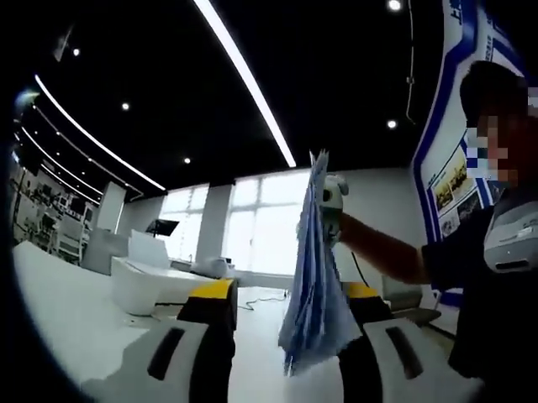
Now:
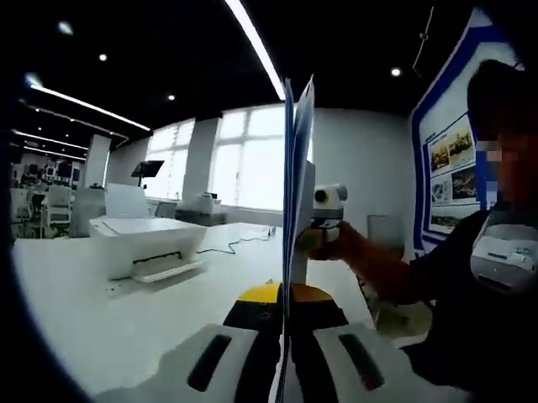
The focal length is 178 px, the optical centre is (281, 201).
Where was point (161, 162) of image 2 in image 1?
[176, 222]
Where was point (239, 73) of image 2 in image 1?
[251, 141]
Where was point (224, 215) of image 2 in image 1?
[239, 280]
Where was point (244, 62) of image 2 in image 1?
[254, 130]
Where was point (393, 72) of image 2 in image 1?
[389, 125]
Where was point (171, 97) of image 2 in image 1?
[187, 160]
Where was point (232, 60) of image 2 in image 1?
[244, 128]
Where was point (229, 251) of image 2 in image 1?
[247, 307]
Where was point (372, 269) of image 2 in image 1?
moved
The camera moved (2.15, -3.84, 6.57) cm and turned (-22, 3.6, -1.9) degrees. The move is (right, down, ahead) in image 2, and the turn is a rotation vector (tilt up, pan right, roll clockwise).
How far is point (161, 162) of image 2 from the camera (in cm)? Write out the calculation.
Same point in image 1: (176, 222)
Lens distortion: too large to triangulate
Estimated depth ≈ 228.9 cm
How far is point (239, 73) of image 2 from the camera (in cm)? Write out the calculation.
Same point in image 1: (251, 141)
Lens distortion: too large to triangulate
Estimated depth ≈ 221.7 cm
